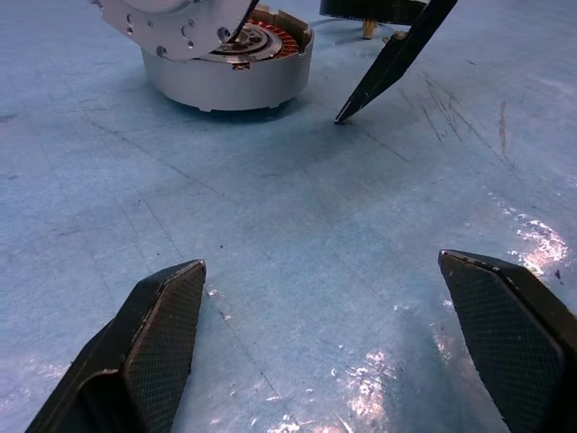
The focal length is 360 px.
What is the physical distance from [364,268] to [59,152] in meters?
0.14

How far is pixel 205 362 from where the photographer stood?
0.10 meters

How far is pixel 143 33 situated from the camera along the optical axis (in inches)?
5.91

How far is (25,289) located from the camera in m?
0.11

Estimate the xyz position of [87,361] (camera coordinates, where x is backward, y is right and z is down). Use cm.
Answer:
(-6.1, -3.5, 2.5)

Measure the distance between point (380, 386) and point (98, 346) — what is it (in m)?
0.07

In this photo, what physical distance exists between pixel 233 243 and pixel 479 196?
109 mm

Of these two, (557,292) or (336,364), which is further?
(557,292)

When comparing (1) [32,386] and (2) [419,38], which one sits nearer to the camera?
(1) [32,386]

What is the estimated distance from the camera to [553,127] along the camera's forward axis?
0.670ft

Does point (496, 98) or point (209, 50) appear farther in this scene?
point (496, 98)

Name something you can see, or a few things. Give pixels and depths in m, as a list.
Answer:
- motor housing (229, 68): 0.156 m

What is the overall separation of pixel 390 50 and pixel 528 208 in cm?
9.2

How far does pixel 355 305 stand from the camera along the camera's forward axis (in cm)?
11.3

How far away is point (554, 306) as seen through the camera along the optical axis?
6.8cm

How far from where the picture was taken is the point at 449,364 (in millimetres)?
101

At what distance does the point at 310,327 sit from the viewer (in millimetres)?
106

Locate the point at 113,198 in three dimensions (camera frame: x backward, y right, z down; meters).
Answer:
(-0.136, -0.068, -0.008)
